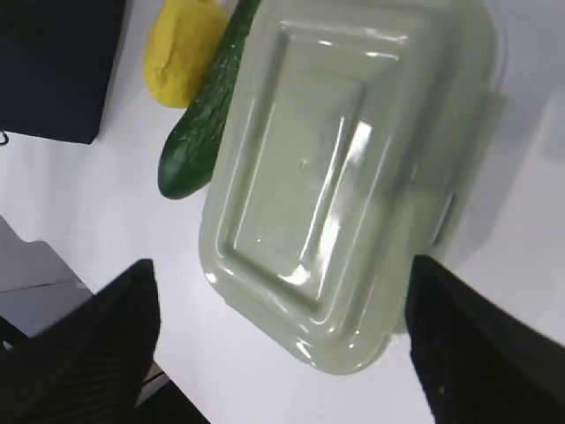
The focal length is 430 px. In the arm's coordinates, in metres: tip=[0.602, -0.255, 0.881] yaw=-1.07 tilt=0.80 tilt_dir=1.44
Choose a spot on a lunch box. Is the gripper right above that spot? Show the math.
Lunch box: pixel (339, 176)
Spot straight below the gripper: (347, 269)
Error right in the image ≈ -0.003 m
Error up in the image ≈ 0.032 m
Image right, in the arm's axes = (cos(yaw), sin(yaw)) = (cos(-1.07), sin(-1.07)) = (0.480, -0.877)
Image up, in the arm's axes = (-sin(yaw), cos(yaw)) = (0.877, 0.480)
Move = error right × image right + error up × image up = -0.003 × (0.480, -0.877) + 0.032 × (0.877, 0.480) = (0.027, 0.018) m
Target = tip + move = (0.602, -0.255) + (0.027, 0.018) = (0.629, -0.237) m
Length of the move = √(0.027² + 0.018²) = 0.032 m
Lined up (within 0.02 m)? 0.032 ≥ 0.02, so no
